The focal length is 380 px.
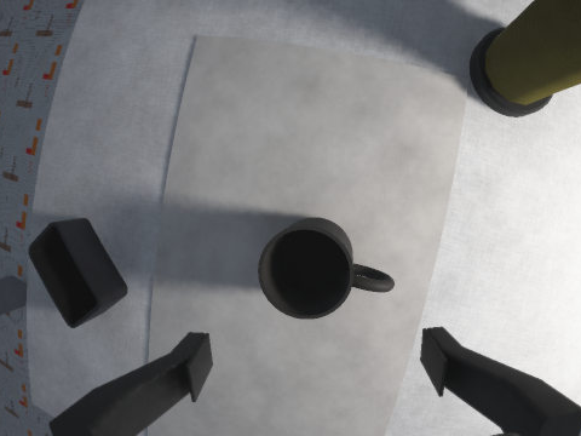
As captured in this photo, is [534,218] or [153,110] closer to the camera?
[534,218]

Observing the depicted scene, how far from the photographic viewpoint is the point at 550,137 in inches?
12.52

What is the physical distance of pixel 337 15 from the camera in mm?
342

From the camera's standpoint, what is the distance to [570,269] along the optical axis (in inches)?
12.77

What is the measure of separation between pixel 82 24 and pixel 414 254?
0.469m

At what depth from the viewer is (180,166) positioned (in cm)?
37.5

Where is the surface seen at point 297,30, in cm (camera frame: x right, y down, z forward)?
(0.5, -18.6, 34.9)

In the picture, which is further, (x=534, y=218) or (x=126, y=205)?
(x=126, y=205)

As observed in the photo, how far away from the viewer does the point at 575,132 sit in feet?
1.025

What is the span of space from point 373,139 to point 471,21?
0.166m

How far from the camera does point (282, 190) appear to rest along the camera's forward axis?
1.186 feet

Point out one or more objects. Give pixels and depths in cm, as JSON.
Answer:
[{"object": "bin", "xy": [68, 275], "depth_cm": 39.7}, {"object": "mug", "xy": [314, 269], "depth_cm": 35.9}]

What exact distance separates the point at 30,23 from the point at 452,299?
6.498 feet

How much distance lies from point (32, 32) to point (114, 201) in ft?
5.344

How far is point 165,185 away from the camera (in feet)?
1.254

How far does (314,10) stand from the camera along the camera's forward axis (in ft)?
1.131

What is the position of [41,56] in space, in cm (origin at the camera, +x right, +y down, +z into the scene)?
(-111.7, -70.9, 134.6)
